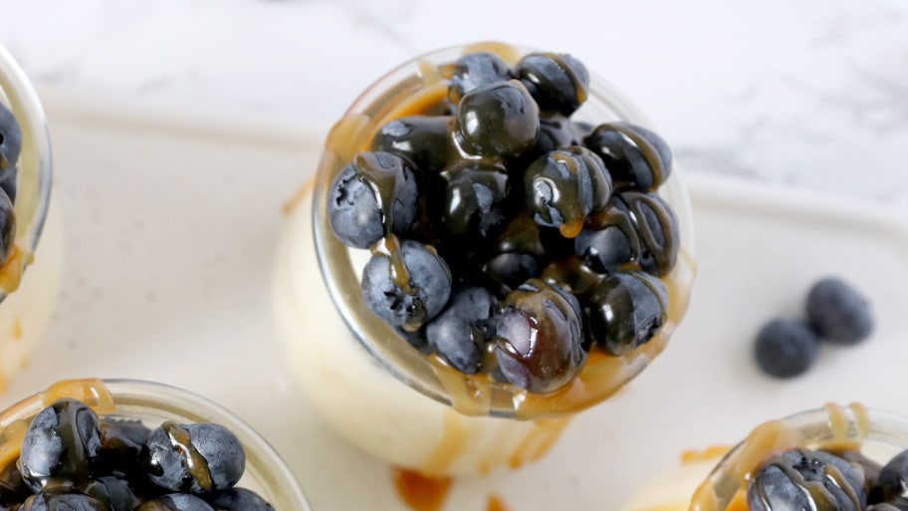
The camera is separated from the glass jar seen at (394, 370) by 12 in.
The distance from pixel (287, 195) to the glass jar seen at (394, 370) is 3 in.
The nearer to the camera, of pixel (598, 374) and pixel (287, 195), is pixel (598, 374).
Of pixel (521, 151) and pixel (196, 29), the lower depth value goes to pixel (521, 151).
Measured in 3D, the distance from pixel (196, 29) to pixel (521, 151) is 4 in.
